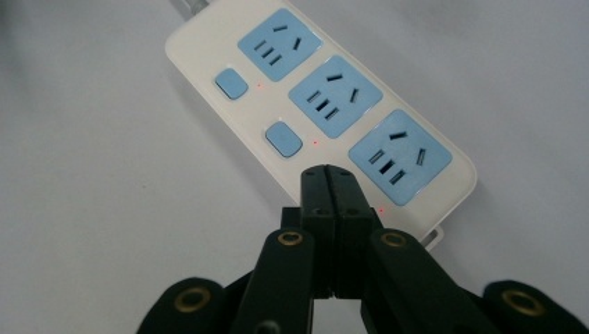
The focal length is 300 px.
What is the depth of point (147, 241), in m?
0.17
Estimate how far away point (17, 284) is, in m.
0.17
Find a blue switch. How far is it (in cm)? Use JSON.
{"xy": [229, 81], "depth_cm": 15.6}
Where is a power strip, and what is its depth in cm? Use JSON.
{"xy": [311, 112], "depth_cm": 14.5}
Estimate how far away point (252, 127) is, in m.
0.15
